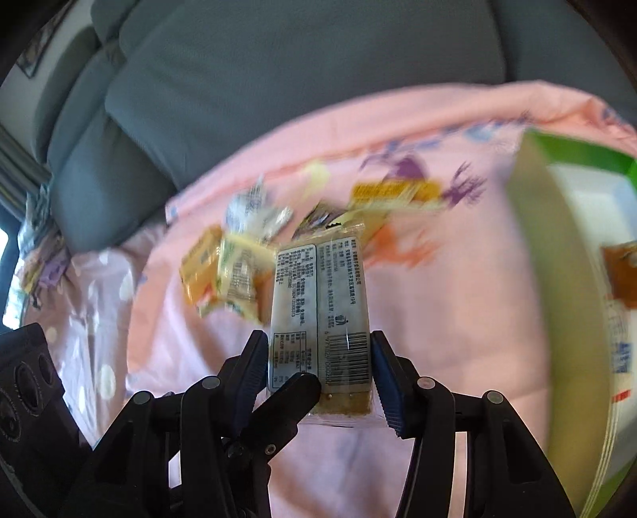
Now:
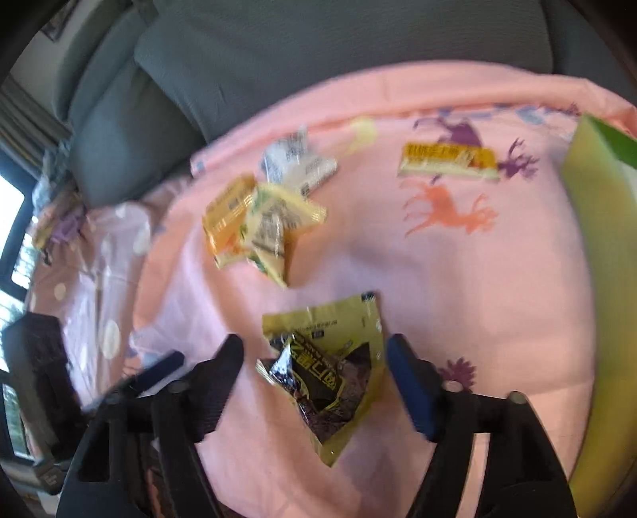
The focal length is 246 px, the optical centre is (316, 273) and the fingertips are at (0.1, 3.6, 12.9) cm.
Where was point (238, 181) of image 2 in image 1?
[207, 234]
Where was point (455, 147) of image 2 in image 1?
[399, 183]
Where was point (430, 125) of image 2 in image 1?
[375, 164]
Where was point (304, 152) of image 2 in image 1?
[262, 203]
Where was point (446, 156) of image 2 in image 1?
[391, 194]
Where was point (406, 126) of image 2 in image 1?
[355, 166]
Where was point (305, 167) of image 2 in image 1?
[263, 219]
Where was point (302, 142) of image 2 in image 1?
[260, 193]
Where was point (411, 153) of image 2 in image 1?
[358, 194]
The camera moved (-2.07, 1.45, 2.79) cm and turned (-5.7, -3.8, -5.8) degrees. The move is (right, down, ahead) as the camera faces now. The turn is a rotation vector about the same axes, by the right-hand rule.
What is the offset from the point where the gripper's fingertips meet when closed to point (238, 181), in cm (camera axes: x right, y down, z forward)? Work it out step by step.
In image 1: (207, 234)
Lens distortion: too large to triangulate
Depth ≈ 25.8 cm
Right of the camera ≈ -9.0 cm
Down from the camera ≈ -10.5 cm
Offset = (right, down, depth) - fingertips = (-9.0, -10.5, 25.8) - (0.1, 3.6, 12.9) = (-9.1, -14.1, 12.9) cm
Between the fingers? no
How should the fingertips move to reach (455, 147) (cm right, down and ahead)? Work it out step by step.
In image 1: (399, 183)
Lens distortion: too large to triangulate
Depth ≈ 17.5 cm
Right of the camera ≈ 12.5 cm
Down from the camera ≈ -11.3 cm
Offset = (right, down, depth) - fingertips = (12.5, -11.3, 17.5) - (0.1, 3.6, 12.9) = (12.4, -14.9, 4.6) cm
Between the fingers? no
